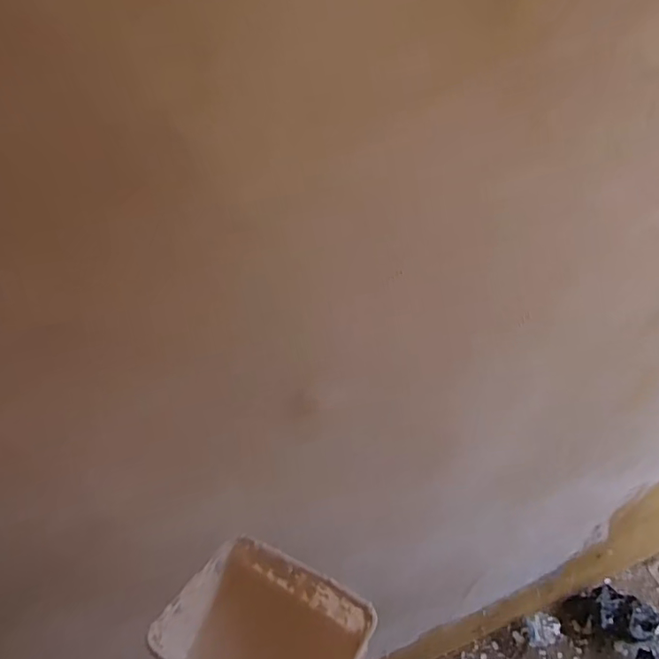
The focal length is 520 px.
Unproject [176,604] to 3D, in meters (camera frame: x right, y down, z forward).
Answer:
(-0.134, 0.245, 0.471)

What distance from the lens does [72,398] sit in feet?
1.670

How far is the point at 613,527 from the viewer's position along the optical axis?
1.124 metres

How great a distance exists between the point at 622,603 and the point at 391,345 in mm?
1181

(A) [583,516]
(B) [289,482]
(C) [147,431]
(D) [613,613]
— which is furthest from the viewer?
(D) [613,613]

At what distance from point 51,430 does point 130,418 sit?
67 mm

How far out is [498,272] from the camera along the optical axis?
0.555m

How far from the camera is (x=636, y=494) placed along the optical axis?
1.060m

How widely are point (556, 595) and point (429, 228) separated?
120.7 centimetres

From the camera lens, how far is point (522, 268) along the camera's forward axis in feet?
1.809

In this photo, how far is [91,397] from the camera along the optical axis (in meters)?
0.516

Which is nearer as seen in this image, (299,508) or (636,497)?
(299,508)

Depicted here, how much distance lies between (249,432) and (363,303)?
0.193m

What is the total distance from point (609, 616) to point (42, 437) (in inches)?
54.17

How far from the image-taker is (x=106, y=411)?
523 mm

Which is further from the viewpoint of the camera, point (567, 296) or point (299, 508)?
point (299, 508)

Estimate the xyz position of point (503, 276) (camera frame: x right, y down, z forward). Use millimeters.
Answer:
(195, -59, 559)

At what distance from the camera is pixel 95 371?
1.673ft

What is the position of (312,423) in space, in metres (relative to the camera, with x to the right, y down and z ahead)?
(-0.017, 0.108, 0.600)

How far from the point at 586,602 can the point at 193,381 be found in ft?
4.408

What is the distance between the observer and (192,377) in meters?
0.555

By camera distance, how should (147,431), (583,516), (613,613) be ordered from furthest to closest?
(613,613) → (583,516) → (147,431)

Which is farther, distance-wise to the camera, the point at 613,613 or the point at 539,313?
the point at 613,613
